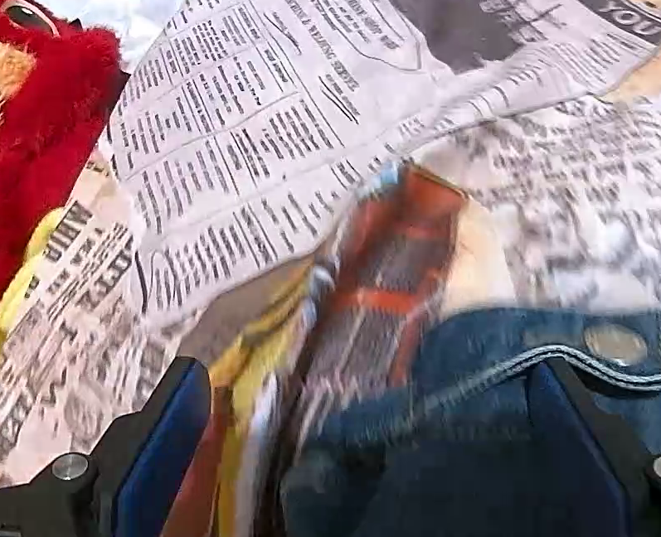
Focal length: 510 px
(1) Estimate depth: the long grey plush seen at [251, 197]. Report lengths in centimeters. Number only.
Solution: no long grey plush in this image
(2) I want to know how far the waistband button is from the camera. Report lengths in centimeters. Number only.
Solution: 12.2
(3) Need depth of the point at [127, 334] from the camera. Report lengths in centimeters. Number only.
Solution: 17.4
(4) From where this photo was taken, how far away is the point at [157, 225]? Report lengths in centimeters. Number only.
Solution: 20.7
